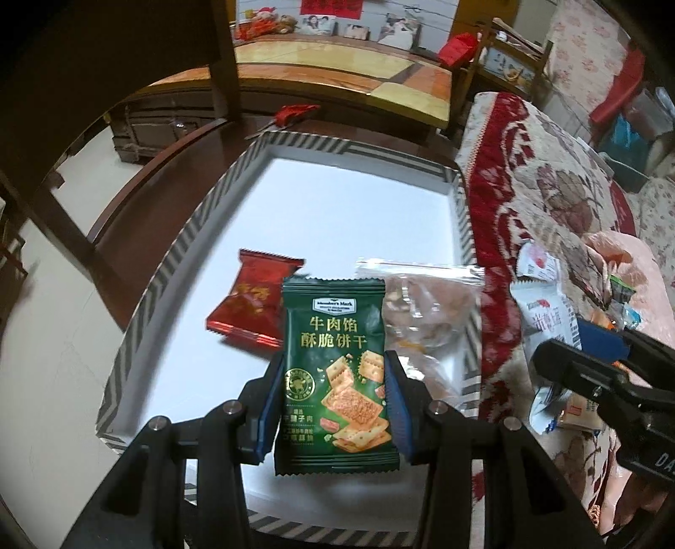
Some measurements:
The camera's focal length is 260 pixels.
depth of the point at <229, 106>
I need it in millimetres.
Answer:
~317 millimetres
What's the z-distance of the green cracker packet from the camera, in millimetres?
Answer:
~109 millimetres
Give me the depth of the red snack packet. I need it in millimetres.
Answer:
~155 millimetres
